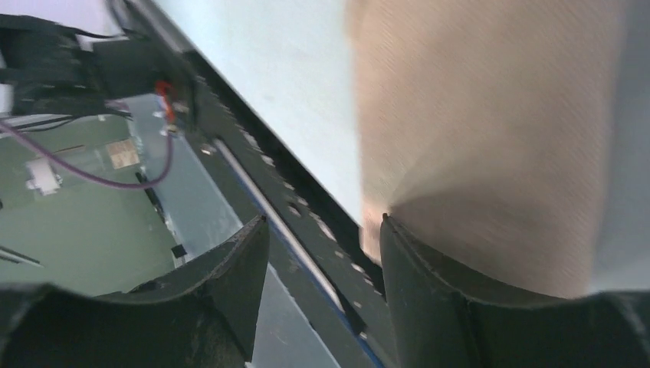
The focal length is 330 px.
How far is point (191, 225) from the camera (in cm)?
58.3
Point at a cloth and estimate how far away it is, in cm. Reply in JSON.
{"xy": [486, 77], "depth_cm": 11.3}
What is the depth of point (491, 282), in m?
0.078
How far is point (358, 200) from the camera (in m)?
0.196
